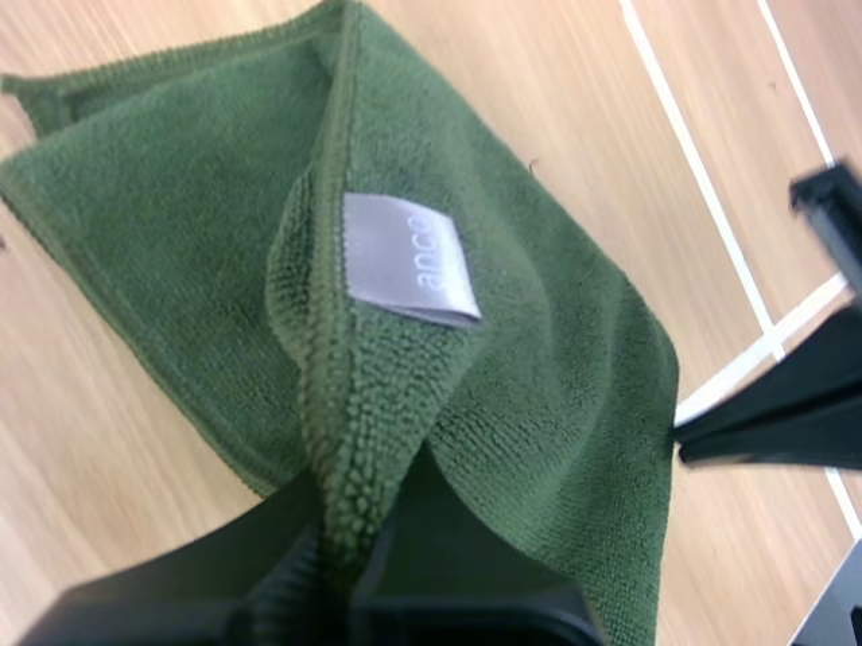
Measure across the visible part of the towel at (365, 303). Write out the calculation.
True size ≈ 24.3 cm
Opposite edges: (141, 58), (655, 621)
Apparent size = √((655 - 141)² + (621 - 58)²) = 762 px
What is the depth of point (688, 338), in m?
0.280
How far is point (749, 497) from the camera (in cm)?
28.5
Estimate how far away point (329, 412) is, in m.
0.091
